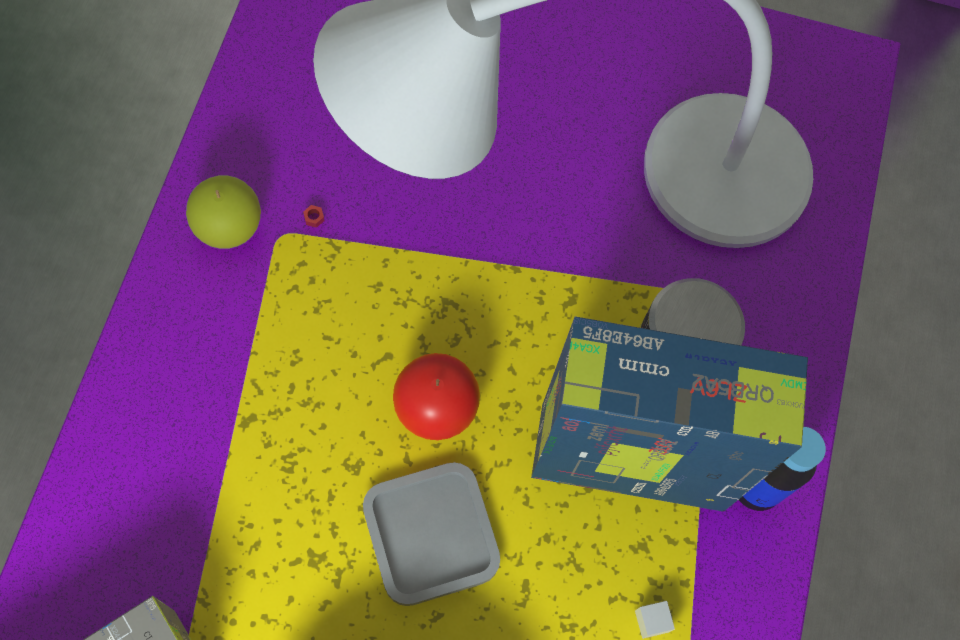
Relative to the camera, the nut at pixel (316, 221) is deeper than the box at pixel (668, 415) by 10.0 in.
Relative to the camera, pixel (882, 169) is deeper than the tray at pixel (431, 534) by 40.9 in.
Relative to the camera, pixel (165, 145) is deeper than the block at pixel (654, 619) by 39.8 in.
